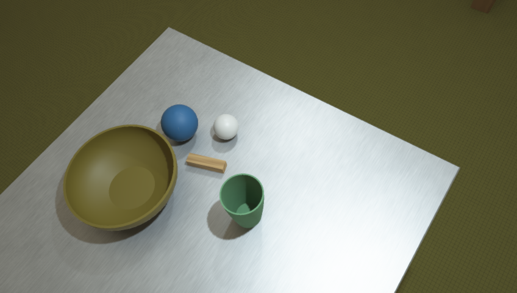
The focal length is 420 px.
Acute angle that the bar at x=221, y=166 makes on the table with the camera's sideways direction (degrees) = 17
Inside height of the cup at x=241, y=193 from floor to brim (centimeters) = 8.1
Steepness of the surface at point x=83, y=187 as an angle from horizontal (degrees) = 44
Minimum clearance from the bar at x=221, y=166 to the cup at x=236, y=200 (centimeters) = 6.0
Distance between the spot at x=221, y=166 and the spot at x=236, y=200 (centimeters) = 7.0
